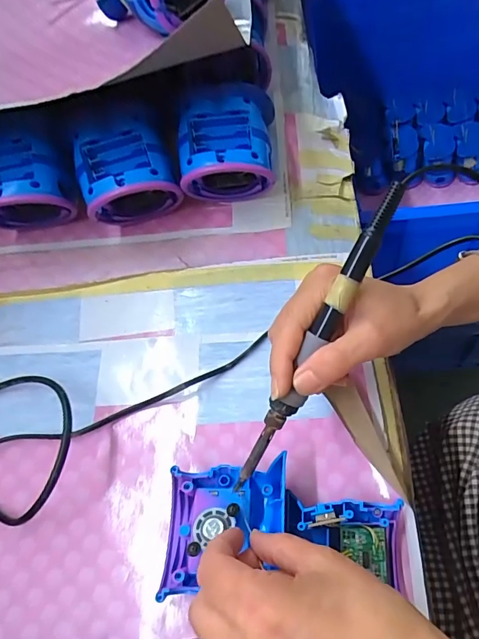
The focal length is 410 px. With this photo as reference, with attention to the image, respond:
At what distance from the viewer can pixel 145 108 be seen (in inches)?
15.45

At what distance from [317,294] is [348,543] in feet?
0.545

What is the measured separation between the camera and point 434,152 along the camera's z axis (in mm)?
755

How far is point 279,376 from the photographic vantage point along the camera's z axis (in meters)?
0.234

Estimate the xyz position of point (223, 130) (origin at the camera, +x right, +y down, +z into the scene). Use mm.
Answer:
(-6, -159, 390)

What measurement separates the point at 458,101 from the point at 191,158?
0.697 m

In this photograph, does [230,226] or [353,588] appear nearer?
[353,588]

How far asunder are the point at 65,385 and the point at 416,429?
0.877 meters

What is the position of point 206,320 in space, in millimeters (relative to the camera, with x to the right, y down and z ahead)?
(-22, 5, 366)

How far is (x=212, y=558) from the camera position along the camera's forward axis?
19.4 cm

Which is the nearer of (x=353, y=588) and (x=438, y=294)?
(x=353, y=588)

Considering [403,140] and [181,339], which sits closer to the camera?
[181,339]

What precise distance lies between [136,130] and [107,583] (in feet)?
1.177

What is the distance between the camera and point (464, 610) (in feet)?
1.082

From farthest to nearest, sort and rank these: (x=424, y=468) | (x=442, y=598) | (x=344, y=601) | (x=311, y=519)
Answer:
1. (x=424, y=468)
2. (x=442, y=598)
3. (x=311, y=519)
4. (x=344, y=601)

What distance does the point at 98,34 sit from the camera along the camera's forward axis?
16.85 inches

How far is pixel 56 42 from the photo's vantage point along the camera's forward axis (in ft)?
1.410

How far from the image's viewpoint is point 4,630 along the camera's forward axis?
289 mm

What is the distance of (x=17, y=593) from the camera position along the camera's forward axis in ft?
0.977

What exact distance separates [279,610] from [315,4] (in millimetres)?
877

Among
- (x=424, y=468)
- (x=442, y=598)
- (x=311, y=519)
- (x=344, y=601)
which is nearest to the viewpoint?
(x=344, y=601)

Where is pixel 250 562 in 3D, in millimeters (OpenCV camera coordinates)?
(8, 140, 219)

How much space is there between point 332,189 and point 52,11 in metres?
0.287
